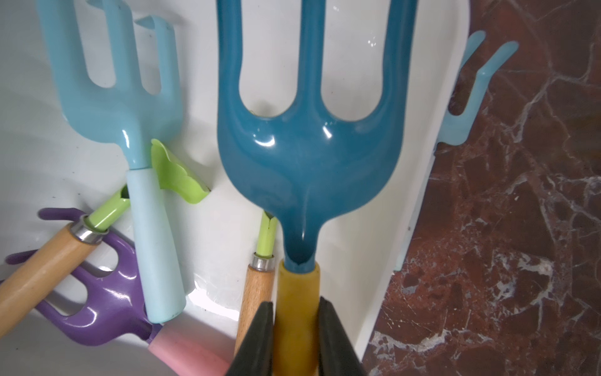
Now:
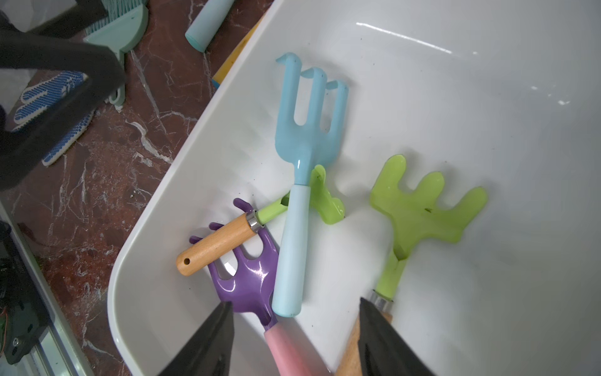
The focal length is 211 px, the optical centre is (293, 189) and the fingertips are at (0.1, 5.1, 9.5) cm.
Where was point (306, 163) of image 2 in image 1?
[137, 139]
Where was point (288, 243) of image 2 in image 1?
[144, 243]
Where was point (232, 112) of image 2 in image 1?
out of view
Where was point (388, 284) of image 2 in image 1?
[266, 244]
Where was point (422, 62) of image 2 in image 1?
out of view
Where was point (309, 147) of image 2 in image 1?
[134, 117]
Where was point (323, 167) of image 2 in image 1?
[160, 141]
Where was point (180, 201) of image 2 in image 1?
out of view
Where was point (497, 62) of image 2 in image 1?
out of view
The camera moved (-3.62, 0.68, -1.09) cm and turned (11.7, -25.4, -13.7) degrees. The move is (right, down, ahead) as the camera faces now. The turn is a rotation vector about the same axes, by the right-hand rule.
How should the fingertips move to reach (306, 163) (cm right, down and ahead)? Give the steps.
Match in image 1: (137, 139)
Lens distortion: small
Without the rotation = (137, 139) rotated by (-11.7, 25.4, 13.7) degrees = (262, 170)
Disparity in x = 262 - 306 = -44 px
Pixels from centre = 262 - 293 = -31 px
Depth = (focal length × move right - pixels from centre × move ahead) / disparity = (211 × (-3.62) - (-31) × (-1.09)) / (-44) = (-763.82 - 33.79) / (-44) = -797.61 / (-44) = 18.1 cm
Right of the camera = (x - centre x) × depth / focal length = (306 - 293) × 18.1 / 211 = 1.1 cm
Down from the camera = (y - centre y) × depth / focal length = (163 - 189) × 18.1 / 211 = -2.2 cm
Offset = (right, down, depth) - fingertips = (1.1, -2.2, 18.1) - (0.1, 5.1, 9.5) = (1.0, -7.3, 8.6) cm
Would the fingertips close on that exact spot? no
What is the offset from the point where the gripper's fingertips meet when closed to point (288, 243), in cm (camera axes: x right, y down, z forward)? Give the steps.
Match in image 1: (144, 243)
Lens distortion: small
Without the rotation = (144, 243) rotated by (-11.7, 25.4, 13.7) degrees = (240, 254)
Disparity in x = 240 - 288 = -48 px
Pixels from centre = 240 - 293 = -53 px
Depth = (focal length × move right - pixels from centre × move ahead) / disparity = (211 × (-3.62) - (-53) × (-1.09)) / (-48) = (-763.82 - 57.77) / (-48) = -821.59 / (-48) = 17.1 cm
Right of the camera ≈ -0.4 cm
Down from the camera ≈ 4.1 cm
Offset = (right, down, depth) - fingertips = (-0.4, 4.1, 17.1) - (0.1, 5.1, 9.5) = (-0.5, -1.0, 7.6) cm
Would the fingertips close on that exact spot? no
